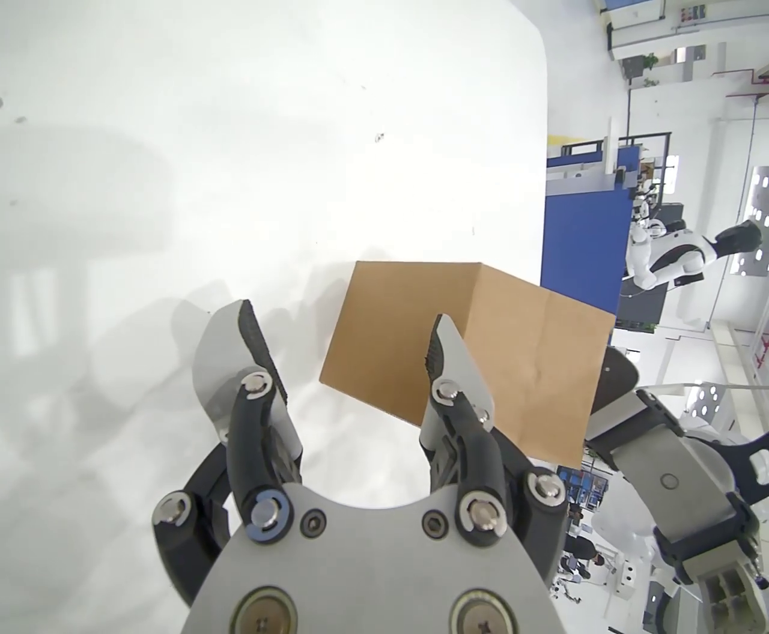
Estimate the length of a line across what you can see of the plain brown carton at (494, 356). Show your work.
True size ≈ 14.0 cm
Opposite edges: (340, 314), (596, 385)
Apparent size = √((596 − 340)² + (385 − 314)²) = 266 px
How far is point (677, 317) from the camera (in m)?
5.72
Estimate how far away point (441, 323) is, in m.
0.12
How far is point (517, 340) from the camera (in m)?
0.13
